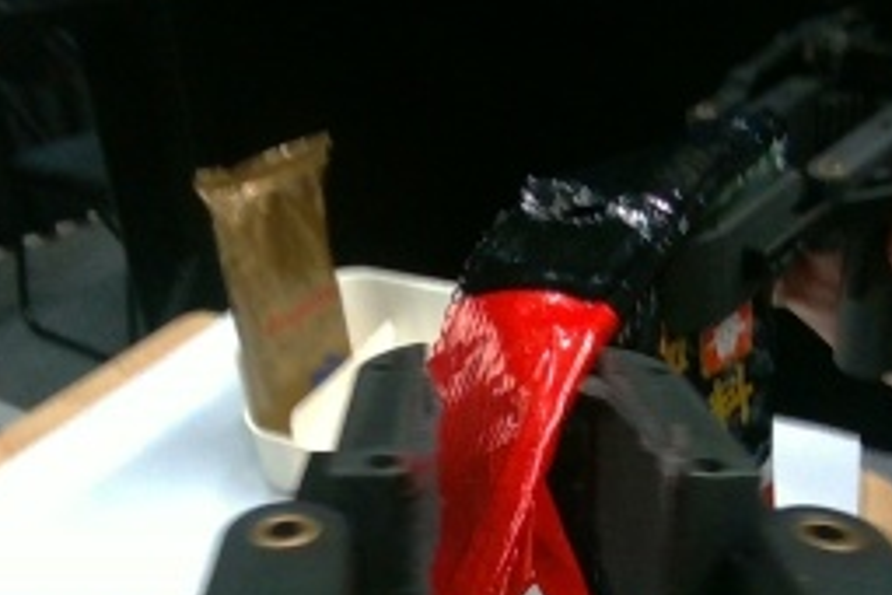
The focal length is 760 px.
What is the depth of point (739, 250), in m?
0.16
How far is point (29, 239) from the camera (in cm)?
243.7
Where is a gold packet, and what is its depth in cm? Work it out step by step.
Location: (264, 194)
Edge pixels: (260, 155), (316, 383)
Size in pixels = √((316 - 260)² + (383 - 155)²) = 235 px
True size ≈ 13.5 cm
Depth = focal length · true size / size in pixels = 760 · 13.5 / 235 = 43.7 cm
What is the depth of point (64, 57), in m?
1.55
